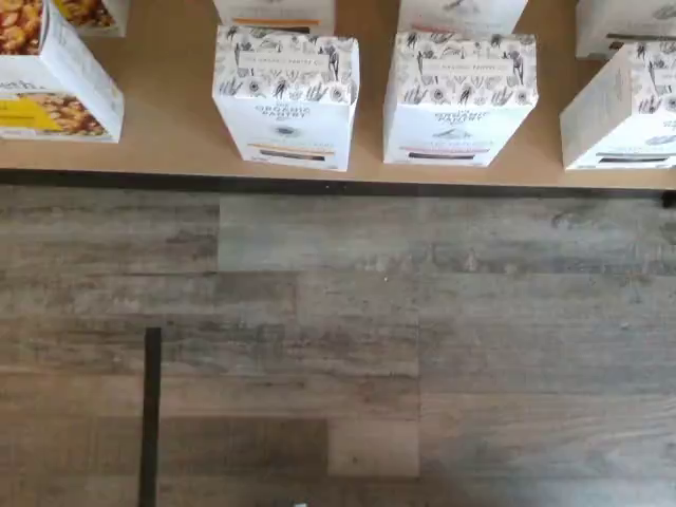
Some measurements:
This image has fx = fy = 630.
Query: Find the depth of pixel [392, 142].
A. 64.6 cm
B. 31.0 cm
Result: A.
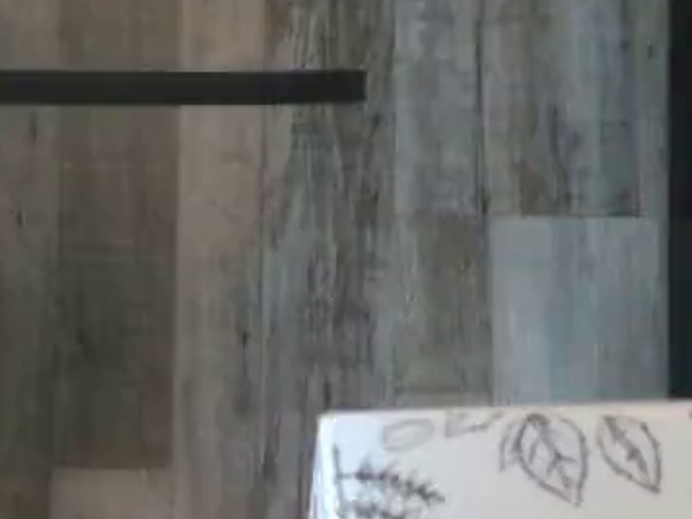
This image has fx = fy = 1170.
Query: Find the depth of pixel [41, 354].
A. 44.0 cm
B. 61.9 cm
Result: B.
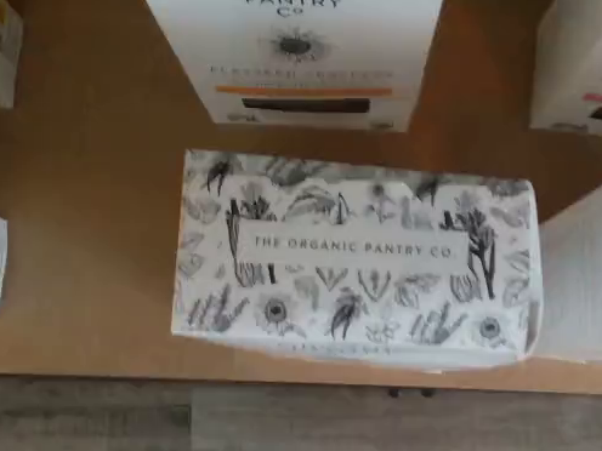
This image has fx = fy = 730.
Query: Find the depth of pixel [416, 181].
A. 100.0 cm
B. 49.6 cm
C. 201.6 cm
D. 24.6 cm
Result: D.
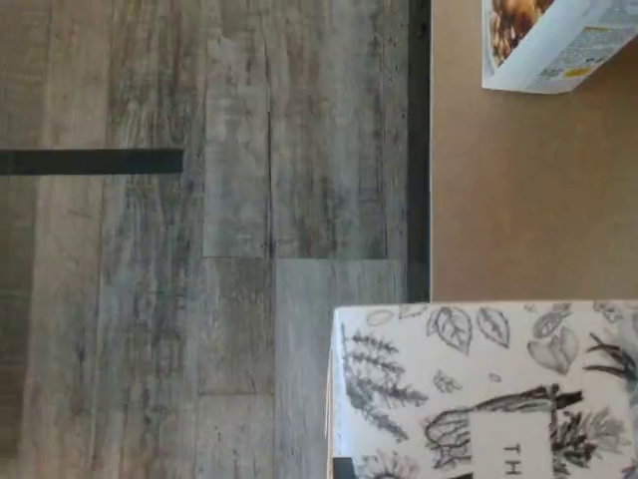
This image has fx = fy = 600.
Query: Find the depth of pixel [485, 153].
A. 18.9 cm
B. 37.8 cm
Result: B.
